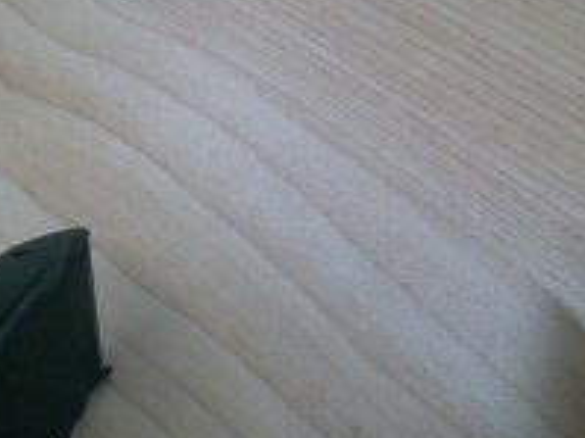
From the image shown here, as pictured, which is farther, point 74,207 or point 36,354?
point 74,207

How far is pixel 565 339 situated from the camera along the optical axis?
0.102m

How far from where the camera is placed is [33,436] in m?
0.069

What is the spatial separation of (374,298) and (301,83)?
0.047 m

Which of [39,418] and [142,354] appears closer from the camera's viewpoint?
[39,418]

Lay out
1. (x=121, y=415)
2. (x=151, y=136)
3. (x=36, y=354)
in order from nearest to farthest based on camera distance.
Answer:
(x=36, y=354) < (x=121, y=415) < (x=151, y=136)

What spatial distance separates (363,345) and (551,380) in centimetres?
3.0

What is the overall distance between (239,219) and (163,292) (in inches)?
0.73

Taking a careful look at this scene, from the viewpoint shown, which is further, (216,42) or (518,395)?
(216,42)

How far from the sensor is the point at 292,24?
0.135 meters

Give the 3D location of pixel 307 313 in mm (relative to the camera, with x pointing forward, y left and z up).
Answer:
(105, -2, -15)

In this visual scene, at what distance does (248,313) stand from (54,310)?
1.44 inches

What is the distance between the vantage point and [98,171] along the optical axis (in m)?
0.118

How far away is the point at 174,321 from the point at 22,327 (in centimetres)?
3.9

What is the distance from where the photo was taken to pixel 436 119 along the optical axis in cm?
12.3

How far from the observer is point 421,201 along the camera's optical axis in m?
0.115

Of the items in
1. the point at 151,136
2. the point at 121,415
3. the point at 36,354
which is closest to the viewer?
the point at 36,354

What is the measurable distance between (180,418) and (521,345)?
0.055m

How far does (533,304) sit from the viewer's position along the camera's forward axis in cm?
10.5

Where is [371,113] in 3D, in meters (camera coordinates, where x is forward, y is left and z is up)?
(0.124, -0.015, 0.021)

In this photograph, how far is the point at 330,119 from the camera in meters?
0.123

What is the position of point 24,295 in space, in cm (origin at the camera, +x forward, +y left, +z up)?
(7.0, 2.9, -0.8)

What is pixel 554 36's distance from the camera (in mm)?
133
